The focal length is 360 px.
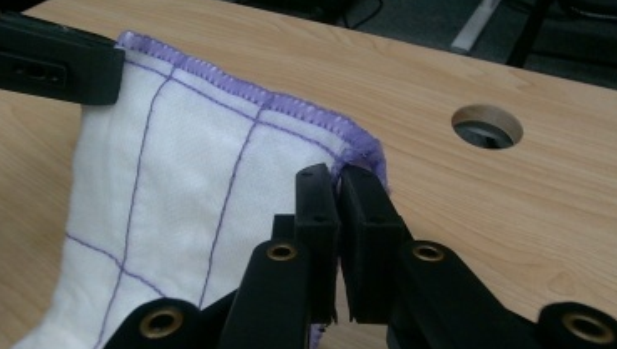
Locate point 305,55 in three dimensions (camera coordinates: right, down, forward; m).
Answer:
(-0.003, -0.114, 0.349)

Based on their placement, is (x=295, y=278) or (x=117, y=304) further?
(x=117, y=304)

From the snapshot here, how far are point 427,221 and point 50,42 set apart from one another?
20.5 centimetres

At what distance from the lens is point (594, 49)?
135.0cm

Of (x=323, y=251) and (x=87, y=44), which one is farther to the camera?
(x=87, y=44)

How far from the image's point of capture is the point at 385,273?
74 mm

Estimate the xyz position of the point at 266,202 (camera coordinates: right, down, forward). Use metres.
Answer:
(-0.012, 0.008, 0.105)

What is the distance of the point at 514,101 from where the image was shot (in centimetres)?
29.2

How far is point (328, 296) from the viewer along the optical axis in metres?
0.075

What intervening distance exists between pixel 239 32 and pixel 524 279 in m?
0.339

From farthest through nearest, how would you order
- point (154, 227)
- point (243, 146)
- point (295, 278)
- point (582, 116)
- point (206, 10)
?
point (206, 10) > point (582, 116) > point (154, 227) > point (243, 146) > point (295, 278)

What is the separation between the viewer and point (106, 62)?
5.29 inches

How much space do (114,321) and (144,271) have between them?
39 millimetres

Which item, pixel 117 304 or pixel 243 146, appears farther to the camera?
pixel 117 304

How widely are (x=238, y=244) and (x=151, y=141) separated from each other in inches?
2.30

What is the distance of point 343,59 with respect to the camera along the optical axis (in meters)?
0.343

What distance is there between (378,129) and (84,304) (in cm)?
21.6

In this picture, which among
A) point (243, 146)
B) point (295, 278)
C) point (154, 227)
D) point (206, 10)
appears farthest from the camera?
point (206, 10)

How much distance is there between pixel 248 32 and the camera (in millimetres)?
385

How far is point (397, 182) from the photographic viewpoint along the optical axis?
24.4 cm

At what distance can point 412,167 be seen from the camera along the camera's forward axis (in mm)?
252

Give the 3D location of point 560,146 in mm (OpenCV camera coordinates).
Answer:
(176, -20, 258)

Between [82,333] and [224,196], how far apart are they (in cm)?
12.1
